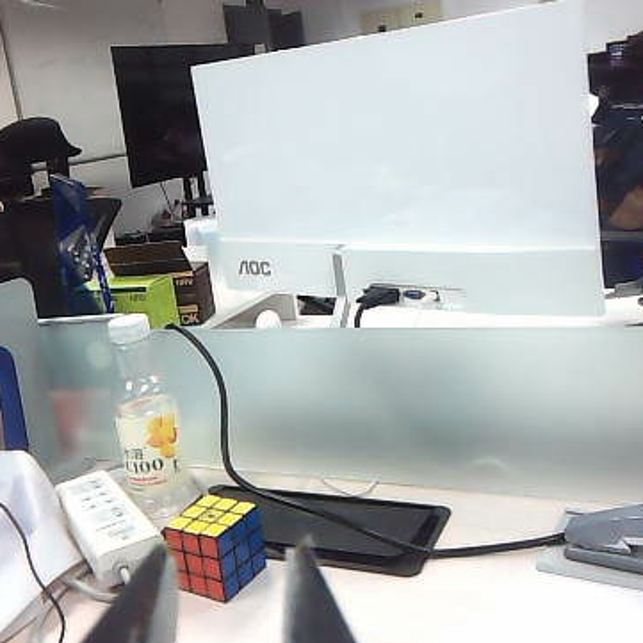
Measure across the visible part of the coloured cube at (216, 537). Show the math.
Physical span ≈ 8.6 cm
Opposite edges: (202, 495), (236, 593)
Span in the image = √((236 − 202)² + (593 − 495)²) = 104 px
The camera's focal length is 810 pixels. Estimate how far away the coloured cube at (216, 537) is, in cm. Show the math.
Depth = focal length × physical span / span in the image = 810 × 8.6 / 104 = 67.0 cm
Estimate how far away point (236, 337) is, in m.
0.86
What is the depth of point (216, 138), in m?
1.10
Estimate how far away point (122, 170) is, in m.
5.61
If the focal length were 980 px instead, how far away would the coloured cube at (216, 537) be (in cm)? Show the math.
Depth = focal length × physical span / span in the image = 980 × 8.6 / 104 = 81.0 cm
